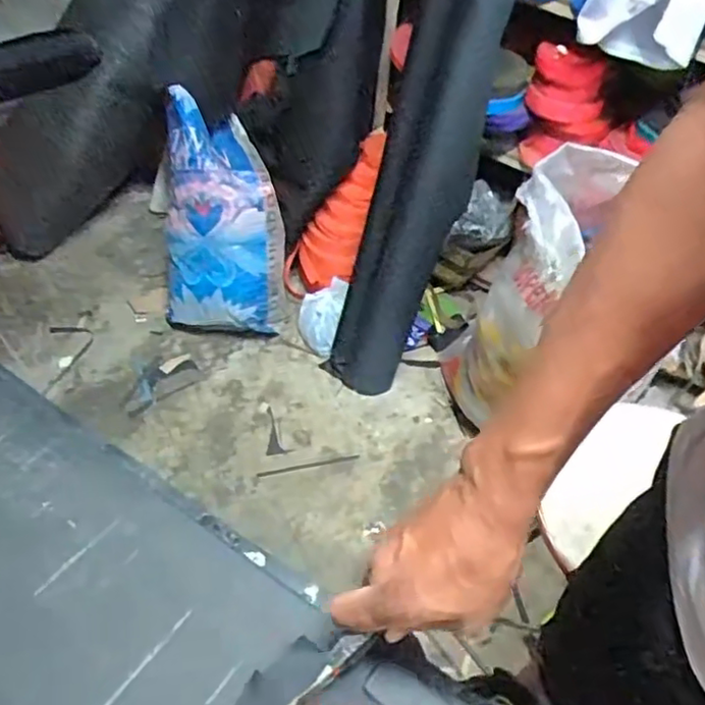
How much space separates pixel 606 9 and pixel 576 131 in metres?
0.297

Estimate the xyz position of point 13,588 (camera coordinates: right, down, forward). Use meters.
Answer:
(-0.239, 0.166, 0.454)

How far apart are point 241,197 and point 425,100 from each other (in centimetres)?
46.7

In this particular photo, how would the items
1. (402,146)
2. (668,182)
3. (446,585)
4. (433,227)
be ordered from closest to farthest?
(668,182)
(446,585)
(402,146)
(433,227)

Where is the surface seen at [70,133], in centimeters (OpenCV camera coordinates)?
(-73.4, -57.0, 167.7)

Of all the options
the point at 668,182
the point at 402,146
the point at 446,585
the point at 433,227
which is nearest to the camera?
the point at 668,182

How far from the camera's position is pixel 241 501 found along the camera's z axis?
1.395 m

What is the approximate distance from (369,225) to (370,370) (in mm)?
417

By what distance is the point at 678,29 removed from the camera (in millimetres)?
1128

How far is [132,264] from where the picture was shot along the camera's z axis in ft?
5.932

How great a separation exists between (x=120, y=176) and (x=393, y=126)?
86.2cm

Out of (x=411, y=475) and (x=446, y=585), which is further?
(x=411, y=475)

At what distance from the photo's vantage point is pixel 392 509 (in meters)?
1.407

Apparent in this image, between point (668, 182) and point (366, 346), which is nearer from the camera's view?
point (668, 182)

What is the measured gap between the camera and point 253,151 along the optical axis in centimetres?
157.2

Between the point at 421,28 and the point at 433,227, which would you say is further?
the point at 433,227

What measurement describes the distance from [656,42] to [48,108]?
1.366m

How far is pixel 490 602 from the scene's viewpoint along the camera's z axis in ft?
1.241

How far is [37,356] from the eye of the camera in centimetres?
161.3

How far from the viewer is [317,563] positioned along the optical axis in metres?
1.337

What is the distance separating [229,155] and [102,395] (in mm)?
650

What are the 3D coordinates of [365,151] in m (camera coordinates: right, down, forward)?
(0.033, -0.528, 1.688)

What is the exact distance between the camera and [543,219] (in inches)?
45.53
